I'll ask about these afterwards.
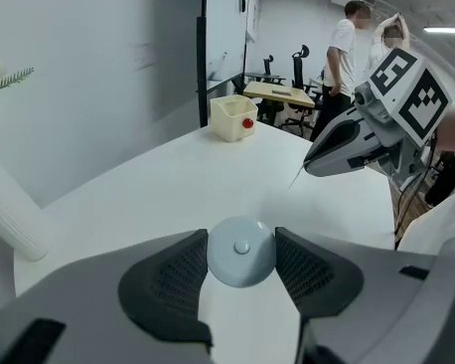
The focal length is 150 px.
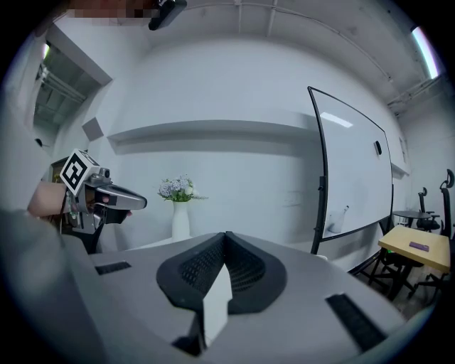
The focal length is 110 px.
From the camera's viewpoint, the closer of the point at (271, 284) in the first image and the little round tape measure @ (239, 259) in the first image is the little round tape measure @ (239, 259) in the first image.
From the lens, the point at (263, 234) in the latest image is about 0.72 m away.
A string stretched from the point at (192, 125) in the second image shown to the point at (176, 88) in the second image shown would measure 0.36 m.
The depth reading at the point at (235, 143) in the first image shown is 0.42 m.
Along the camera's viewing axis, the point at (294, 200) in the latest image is 0.72 m out.
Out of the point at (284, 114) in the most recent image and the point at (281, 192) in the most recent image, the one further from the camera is the point at (281, 192) in the most recent image.
